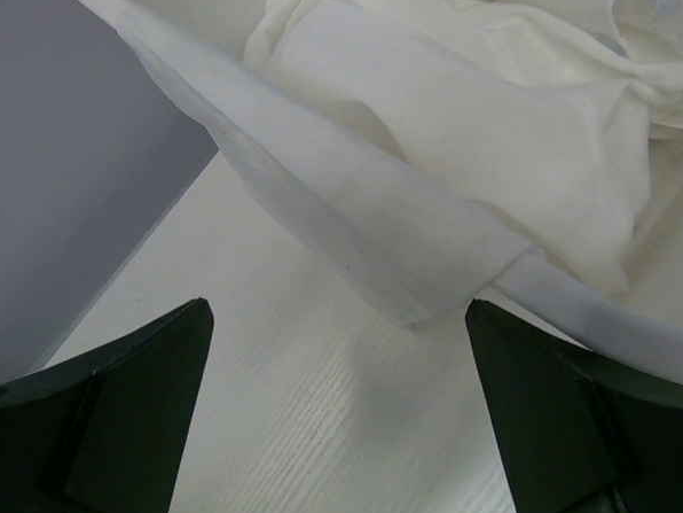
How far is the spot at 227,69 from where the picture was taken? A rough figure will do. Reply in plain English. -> It's roughly 13 cm from the lens.
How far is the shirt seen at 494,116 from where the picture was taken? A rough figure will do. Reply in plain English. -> It's roughly 15 cm from the lens.
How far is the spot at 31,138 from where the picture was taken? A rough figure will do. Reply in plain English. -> It's roughly 27 cm from the lens.
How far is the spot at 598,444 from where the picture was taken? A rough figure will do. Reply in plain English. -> It's roughly 8 cm from the lens.
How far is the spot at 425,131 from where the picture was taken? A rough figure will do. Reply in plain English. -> It's roughly 16 cm from the lens.
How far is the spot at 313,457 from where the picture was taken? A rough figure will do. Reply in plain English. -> It's roughly 26 cm from the lens.
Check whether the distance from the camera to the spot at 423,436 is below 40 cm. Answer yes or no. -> yes
